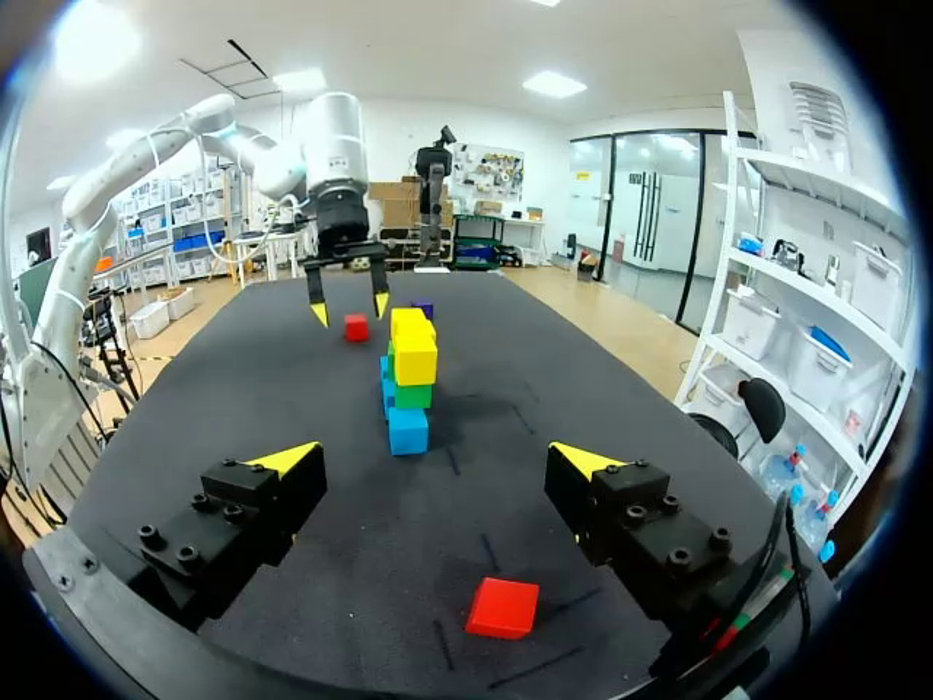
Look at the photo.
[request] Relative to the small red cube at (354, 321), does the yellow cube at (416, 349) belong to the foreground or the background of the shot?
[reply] the foreground
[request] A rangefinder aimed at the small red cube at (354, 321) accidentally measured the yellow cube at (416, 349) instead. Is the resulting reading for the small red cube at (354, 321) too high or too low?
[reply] too low
